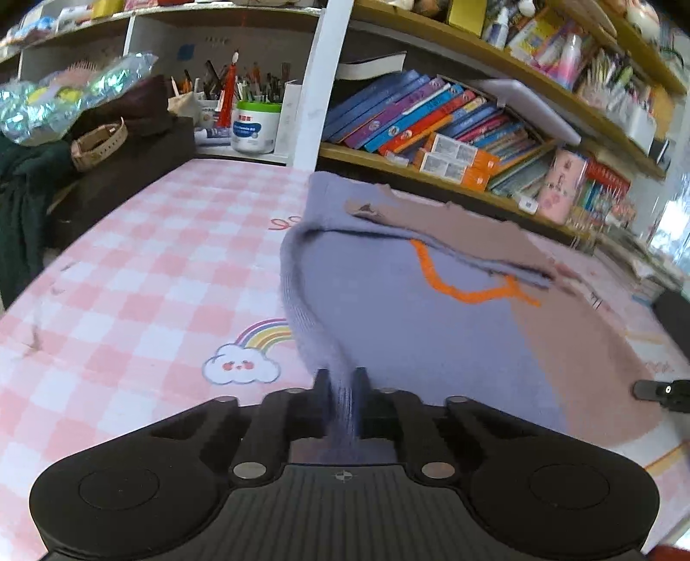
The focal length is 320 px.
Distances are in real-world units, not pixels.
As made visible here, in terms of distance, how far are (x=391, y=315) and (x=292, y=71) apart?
0.69 meters

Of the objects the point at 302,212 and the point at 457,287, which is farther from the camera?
the point at 302,212

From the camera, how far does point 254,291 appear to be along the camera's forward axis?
0.741 ft

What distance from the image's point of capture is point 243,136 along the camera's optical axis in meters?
0.52

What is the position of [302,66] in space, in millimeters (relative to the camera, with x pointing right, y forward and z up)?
(-101, 605, 543)

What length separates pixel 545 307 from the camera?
0.28 meters

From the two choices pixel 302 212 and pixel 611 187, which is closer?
pixel 302 212

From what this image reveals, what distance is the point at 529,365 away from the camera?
0.20m

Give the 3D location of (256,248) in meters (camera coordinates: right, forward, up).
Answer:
(-0.079, 0.276, 0.045)

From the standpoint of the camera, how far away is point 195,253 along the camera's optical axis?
0.25 m

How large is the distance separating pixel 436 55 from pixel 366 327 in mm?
635

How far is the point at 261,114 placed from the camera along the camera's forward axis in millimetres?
504

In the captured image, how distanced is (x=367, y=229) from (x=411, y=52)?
0.51 metres

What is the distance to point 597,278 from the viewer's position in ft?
1.63

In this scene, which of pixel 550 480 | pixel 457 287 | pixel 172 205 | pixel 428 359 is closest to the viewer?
pixel 550 480

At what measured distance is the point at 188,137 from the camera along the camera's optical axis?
46.0cm

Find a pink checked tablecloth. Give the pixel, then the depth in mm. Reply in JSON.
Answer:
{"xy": [142, 268], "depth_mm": 215}

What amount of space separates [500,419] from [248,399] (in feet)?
0.40
